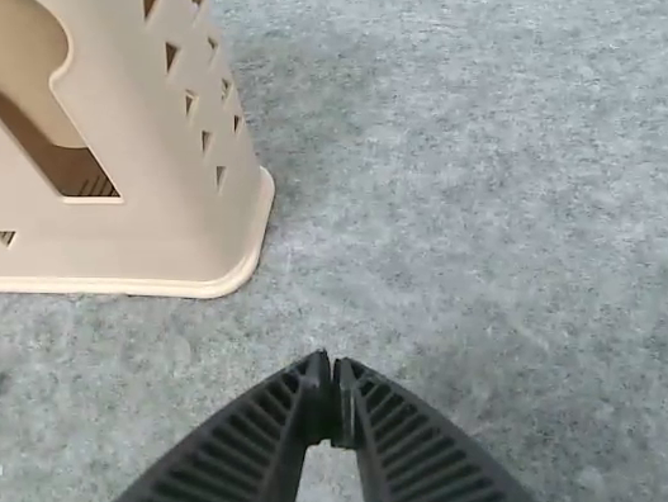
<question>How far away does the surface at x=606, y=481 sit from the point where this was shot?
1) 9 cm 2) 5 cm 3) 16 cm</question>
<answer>3</answer>
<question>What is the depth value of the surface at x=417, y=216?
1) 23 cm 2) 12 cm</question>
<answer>1</answer>
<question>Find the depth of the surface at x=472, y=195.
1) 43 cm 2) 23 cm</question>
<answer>2</answer>
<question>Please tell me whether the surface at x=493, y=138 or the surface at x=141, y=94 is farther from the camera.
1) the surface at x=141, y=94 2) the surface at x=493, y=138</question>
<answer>2</answer>
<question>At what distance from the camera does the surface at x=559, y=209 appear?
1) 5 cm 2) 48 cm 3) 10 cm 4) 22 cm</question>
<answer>4</answer>
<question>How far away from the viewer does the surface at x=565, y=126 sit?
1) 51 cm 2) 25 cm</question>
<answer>2</answer>
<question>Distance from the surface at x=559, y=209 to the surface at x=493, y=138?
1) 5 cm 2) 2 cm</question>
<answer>1</answer>
